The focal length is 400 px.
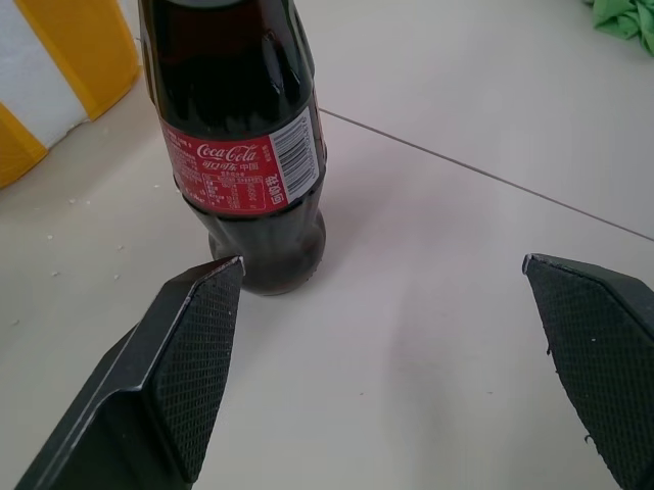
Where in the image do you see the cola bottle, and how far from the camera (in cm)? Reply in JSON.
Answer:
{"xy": [241, 132], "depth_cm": 11.2}

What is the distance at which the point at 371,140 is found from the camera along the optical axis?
0.877ft

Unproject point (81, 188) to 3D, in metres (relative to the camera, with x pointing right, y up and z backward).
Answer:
(-0.148, 0.035, -0.247)

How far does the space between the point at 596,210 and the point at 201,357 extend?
0.837ft

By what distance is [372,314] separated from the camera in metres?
0.204

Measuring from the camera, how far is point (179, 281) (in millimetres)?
79

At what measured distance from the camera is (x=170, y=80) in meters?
0.105

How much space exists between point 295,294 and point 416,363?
68 millimetres

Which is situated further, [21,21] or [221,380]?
[21,21]

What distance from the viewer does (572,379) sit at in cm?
8.1

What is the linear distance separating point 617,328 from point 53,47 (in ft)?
0.902

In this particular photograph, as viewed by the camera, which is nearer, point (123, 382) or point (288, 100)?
point (123, 382)

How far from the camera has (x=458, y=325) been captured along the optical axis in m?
0.200

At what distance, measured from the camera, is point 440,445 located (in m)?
0.172

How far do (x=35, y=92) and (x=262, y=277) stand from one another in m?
0.169

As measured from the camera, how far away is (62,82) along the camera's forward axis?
0.231 m

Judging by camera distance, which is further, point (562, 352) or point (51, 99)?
point (51, 99)

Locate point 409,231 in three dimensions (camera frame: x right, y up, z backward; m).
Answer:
(0.049, 0.008, -0.230)
